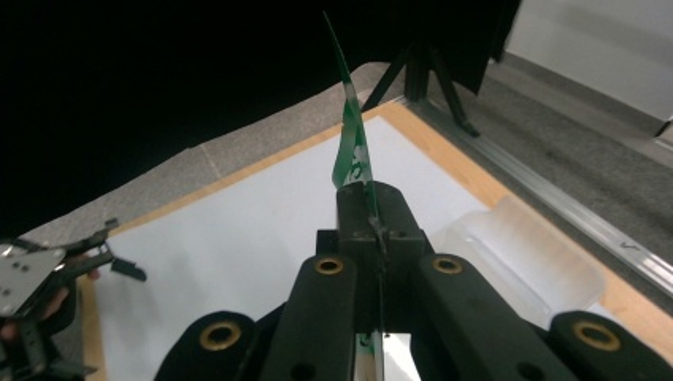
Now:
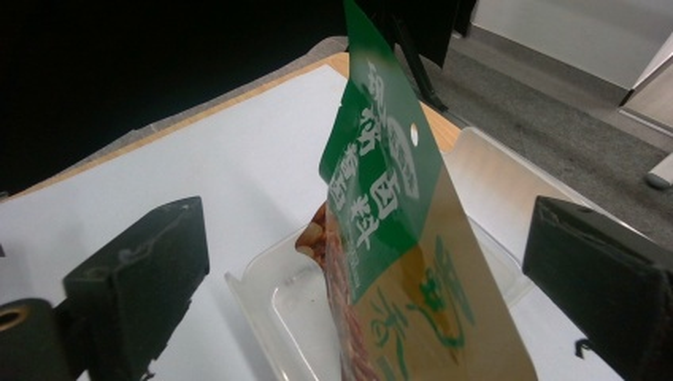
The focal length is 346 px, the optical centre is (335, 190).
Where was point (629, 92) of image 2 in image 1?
[665, 124]
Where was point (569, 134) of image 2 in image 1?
[601, 163]
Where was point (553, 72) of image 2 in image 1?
[586, 100]
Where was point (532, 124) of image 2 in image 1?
[564, 152]
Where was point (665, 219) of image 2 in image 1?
out of view
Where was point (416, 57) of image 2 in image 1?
[450, 84]
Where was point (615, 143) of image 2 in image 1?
[649, 174]
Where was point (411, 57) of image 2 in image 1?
[445, 83]
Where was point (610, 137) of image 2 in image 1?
[644, 168]
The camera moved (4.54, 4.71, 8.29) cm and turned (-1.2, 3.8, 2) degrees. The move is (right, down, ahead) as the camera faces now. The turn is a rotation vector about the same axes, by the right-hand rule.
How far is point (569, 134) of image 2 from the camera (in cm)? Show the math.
Same point in image 1: (601, 163)
Lens distortion: small
With the camera's turn undone = (601, 163) rotated by (1.2, -3.8, -2) degrees = (566, 149)
Disparity in y = 149 - 134 = 15 px
Pixels from centre = 149 - 190 = -41 px
Depth = (focal length · move down - pixels from centre · move ahead) / disparity = (346 · 4.71 - (-41) · 8.29) / 15 = (1629.66 - (-339.89)) / 15 = 1969.55 / 15 = 131.3 cm
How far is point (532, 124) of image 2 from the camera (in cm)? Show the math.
Same point in image 1: (564, 152)
Lens distortion: small
With the camera's turn undone = (564, 152) rotated by (1.2, -3.8, -2) degrees = (531, 139)
Disparity in y = 139 - 124 = 15 px
Pixels from centre = 139 - 190 = -51 px
Depth = (focal length · move down - pixels from centre · move ahead) / disparity = (346 · 4.71 - (-51) · 8.29) / 15 = (1629.66 - (-422.79)) / 15 = 2052.45 / 15 = 136.8 cm
